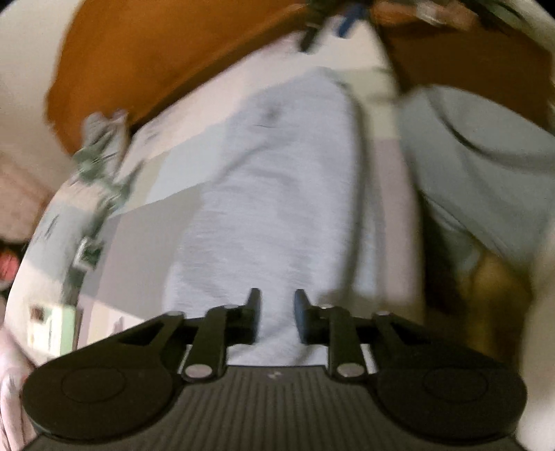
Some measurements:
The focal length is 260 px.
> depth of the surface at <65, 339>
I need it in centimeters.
49.3 centimeters
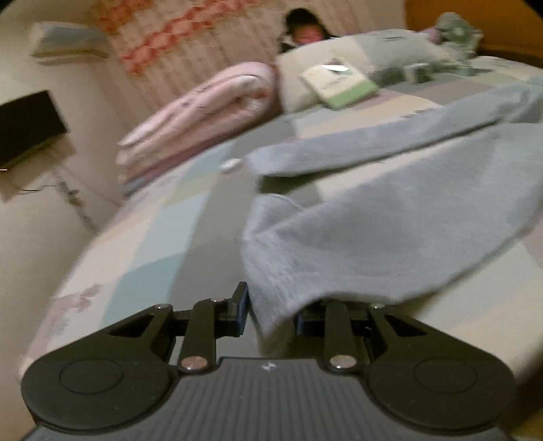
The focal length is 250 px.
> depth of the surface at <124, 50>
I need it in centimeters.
181.6 centimeters
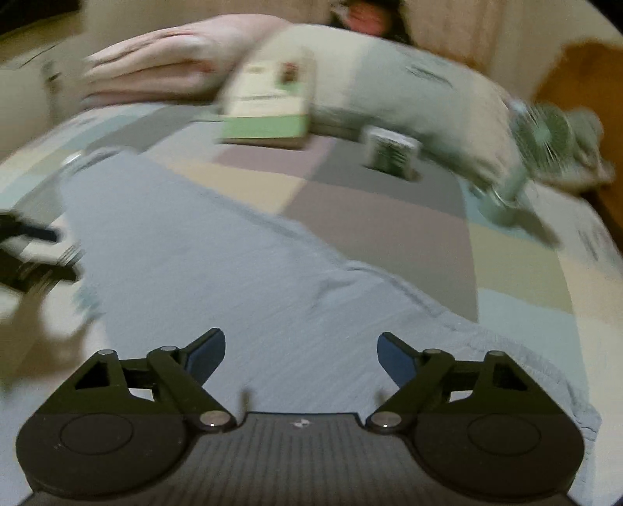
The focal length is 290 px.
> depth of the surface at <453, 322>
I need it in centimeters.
24.4 centimeters
